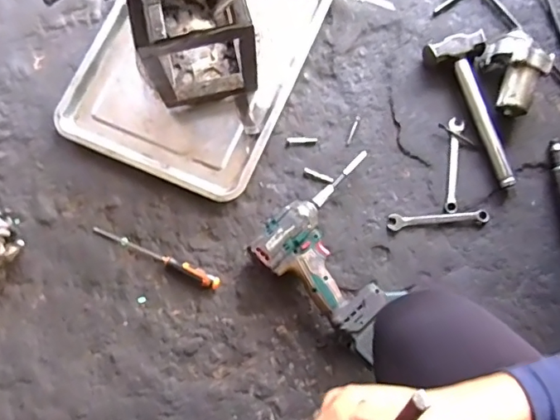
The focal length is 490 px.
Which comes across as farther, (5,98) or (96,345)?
(5,98)

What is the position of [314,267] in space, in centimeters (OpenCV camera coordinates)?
(5.1, 8.5, 72.4)

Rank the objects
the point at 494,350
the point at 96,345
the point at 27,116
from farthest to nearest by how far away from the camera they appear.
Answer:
the point at 27,116 > the point at 96,345 > the point at 494,350

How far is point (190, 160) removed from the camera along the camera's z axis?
813 millimetres

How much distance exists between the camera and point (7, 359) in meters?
0.743

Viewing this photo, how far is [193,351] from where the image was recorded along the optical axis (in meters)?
0.747

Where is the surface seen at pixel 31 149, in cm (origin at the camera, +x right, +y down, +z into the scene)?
(-41.8, -10.2, 82.1)

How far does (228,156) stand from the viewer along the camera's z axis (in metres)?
0.811

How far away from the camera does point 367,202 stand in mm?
796

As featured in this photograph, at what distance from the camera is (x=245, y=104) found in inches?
32.39

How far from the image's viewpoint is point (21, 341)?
2.466ft

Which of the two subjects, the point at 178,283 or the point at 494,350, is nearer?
the point at 494,350

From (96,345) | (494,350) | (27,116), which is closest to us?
(494,350)

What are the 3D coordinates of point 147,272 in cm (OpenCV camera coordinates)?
(-21.3, 10.0, 78.2)

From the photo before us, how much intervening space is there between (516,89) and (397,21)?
0.234 meters

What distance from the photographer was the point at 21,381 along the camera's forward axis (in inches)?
28.99

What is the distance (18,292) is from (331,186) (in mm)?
527

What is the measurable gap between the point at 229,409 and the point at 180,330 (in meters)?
0.139

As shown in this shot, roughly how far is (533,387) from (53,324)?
0.683 meters

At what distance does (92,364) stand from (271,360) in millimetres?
272

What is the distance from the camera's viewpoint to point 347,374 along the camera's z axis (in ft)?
2.396

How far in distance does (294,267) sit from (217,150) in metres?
0.240

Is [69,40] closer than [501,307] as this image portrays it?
No
